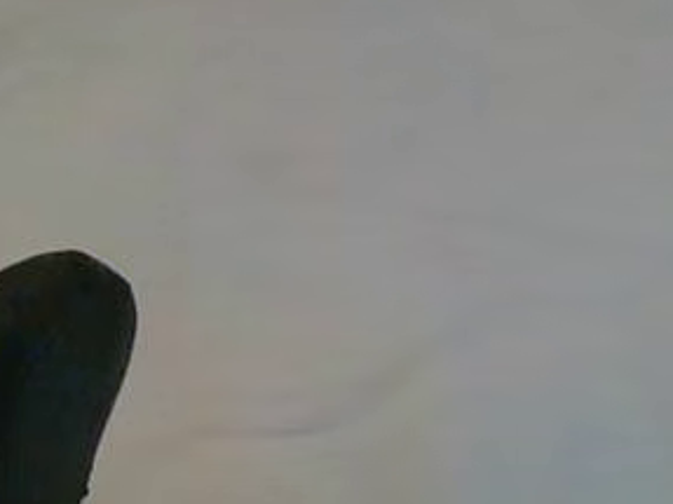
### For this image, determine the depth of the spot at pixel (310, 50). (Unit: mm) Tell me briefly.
The spot at pixel (310, 50) appears at a camera distance of 459mm.

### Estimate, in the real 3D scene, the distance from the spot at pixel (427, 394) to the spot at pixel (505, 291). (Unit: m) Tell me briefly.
The Euclidean distance from the spot at pixel (427, 394) to the spot at pixel (505, 291) measures 0.052m.

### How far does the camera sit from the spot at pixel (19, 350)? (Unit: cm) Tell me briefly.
Measured from the camera, the spot at pixel (19, 350) is 7.8cm away.

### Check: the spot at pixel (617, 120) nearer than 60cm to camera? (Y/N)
Y

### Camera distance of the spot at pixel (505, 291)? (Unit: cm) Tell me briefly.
The spot at pixel (505, 291) appears at a camera distance of 33.2cm.

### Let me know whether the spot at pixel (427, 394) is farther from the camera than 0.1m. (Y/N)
Y

